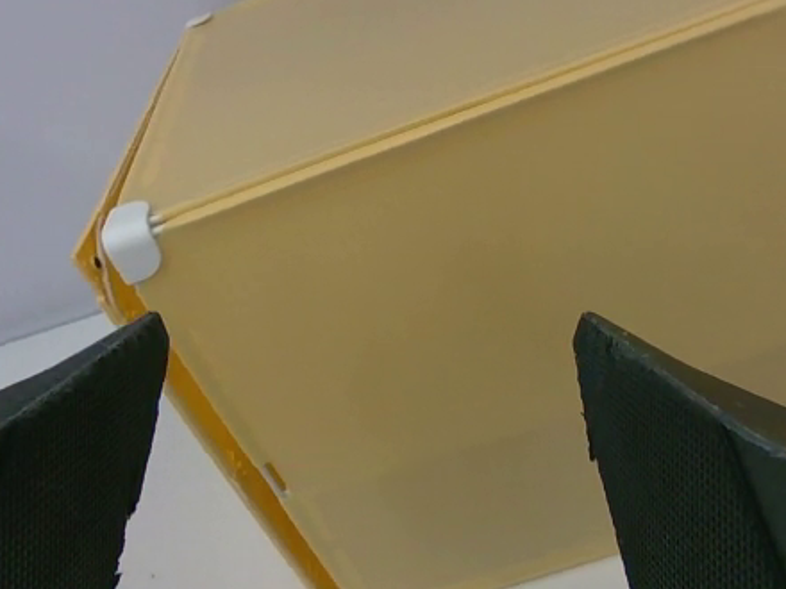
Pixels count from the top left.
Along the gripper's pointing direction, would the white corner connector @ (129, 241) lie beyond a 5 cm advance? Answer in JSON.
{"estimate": true}
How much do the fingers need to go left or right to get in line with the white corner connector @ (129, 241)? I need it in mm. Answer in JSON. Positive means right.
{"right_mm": -102}
